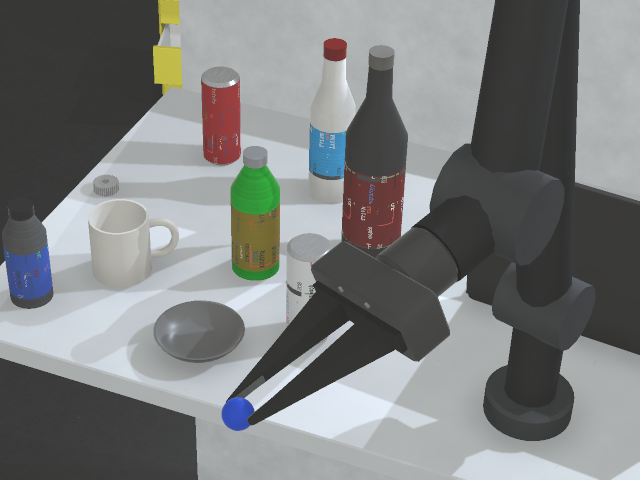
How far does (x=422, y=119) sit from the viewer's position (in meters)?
2.079

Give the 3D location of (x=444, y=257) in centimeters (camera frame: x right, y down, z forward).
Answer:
(9.8, 1.4, 109.7)

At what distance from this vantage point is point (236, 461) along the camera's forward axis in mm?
2675

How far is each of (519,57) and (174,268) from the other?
776 millimetres

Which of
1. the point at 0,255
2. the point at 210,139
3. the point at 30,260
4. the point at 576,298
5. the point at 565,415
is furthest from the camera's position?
the point at 0,255

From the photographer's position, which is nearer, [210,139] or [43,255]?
[43,255]

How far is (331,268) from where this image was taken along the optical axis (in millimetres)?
1114

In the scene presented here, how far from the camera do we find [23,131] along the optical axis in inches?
147.26

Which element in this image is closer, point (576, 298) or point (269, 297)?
point (576, 298)

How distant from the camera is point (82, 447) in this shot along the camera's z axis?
2812 millimetres

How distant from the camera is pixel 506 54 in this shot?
1.120 metres

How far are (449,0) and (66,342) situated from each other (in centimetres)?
72.1

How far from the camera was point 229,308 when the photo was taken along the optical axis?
5.536ft

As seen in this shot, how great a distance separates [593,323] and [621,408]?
0.121 metres

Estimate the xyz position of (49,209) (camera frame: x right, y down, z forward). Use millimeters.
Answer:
(-668, -75, 3460)

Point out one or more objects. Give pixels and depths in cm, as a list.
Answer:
- can (221, 115): 192.3 cm

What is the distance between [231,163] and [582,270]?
57.4cm

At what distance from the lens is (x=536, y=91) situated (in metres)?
1.119
